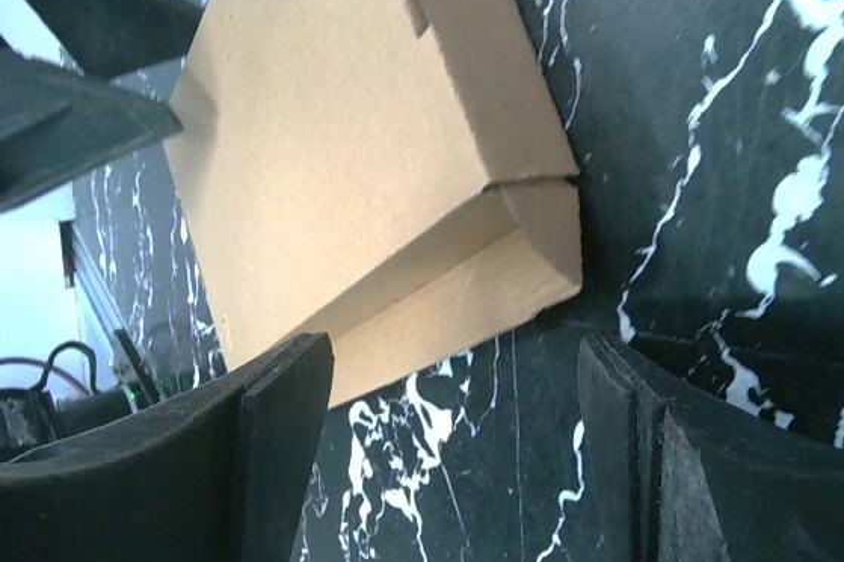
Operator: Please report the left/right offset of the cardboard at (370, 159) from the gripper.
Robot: Left: 2 centimetres
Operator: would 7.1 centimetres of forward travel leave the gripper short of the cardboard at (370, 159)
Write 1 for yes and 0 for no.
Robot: 0
